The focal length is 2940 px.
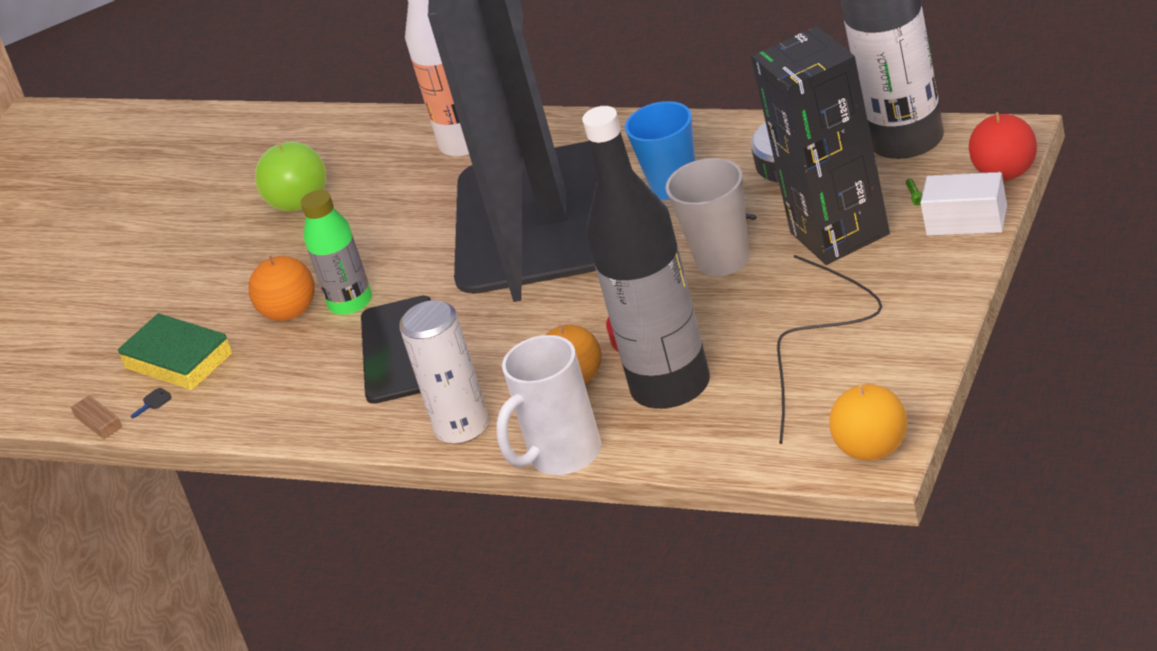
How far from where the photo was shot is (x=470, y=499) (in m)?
4.11

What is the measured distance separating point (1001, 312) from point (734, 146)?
1.26 metres

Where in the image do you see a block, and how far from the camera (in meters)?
[96,417], 2.850 meters

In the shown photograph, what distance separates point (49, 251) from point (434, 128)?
43.2cm

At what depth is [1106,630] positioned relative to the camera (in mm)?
3635

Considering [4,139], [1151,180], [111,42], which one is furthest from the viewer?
[111,42]

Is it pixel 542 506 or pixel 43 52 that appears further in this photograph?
pixel 43 52

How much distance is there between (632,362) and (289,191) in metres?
0.54

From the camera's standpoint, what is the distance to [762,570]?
386.0 cm

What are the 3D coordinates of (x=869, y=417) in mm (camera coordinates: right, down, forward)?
(250, 79, 2528)

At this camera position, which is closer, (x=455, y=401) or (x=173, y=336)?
(x=455, y=401)

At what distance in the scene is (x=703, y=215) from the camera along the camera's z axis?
277.4 cm

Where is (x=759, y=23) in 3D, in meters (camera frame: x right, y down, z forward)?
(0.303, -0.506, 4.917)

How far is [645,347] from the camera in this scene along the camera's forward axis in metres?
2.65

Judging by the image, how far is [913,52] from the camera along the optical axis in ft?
9.34

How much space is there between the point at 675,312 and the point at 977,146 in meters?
0.39

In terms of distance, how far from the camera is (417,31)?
3.01 m

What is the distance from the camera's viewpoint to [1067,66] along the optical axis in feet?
15.14
